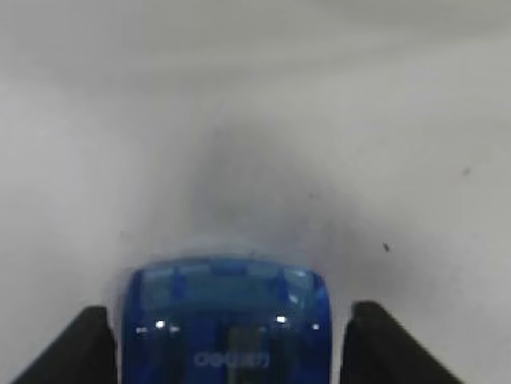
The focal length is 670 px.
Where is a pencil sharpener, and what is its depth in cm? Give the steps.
Location: (223, 371)
Endpoints: (120, 378), (331, 378)
Apparent size = 331 − 120 = 211 px
Physical size ≈ 3.7 cm
Depth = focal length × physical size / apparent size = 670 × 3.7 / 211 = 11.7 cm
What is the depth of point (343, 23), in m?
0.128
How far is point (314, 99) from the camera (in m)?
0.129
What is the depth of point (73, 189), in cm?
12.8
